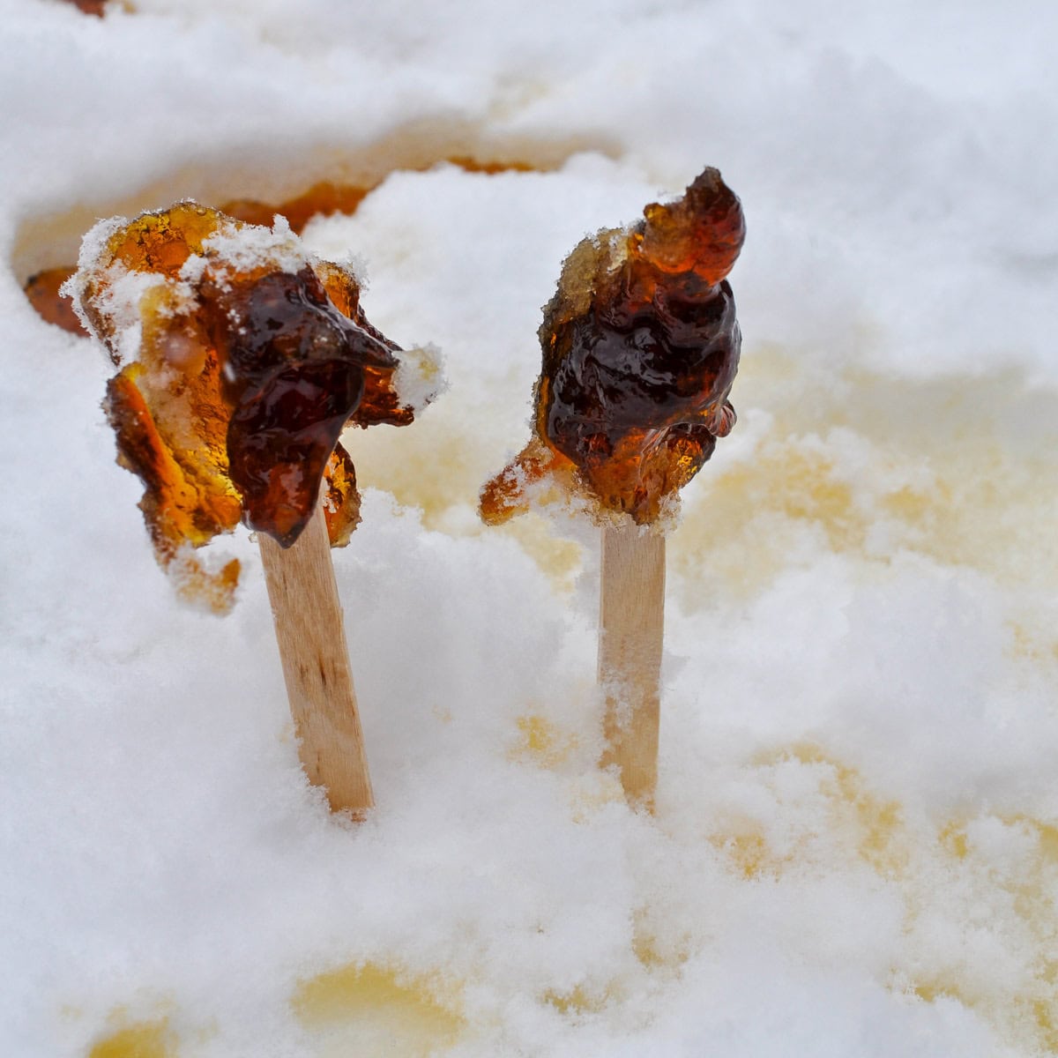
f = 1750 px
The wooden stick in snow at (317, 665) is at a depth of 10.8 inches.
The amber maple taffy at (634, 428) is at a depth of 10.0 inches.
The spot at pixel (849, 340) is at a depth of 15.3 inches.
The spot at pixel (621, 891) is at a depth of 11.4 inches.
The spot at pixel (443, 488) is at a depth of 14.6 inches.
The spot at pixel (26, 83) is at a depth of 15.3 inches.
